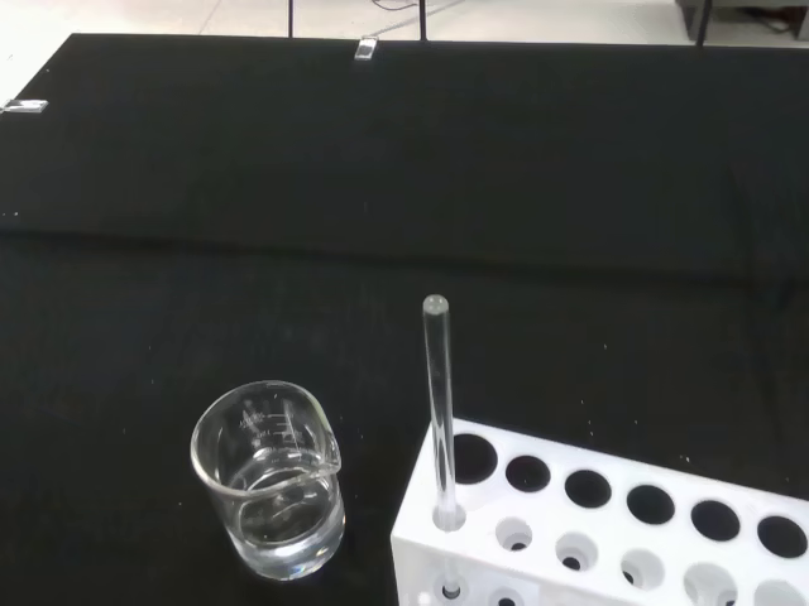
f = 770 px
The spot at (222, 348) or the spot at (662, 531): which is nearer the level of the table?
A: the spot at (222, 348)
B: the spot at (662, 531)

A

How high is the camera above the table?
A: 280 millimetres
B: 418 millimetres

B

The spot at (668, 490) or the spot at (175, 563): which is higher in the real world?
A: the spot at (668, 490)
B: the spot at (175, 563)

A

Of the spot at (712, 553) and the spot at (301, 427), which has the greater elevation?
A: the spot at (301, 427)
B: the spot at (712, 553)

B

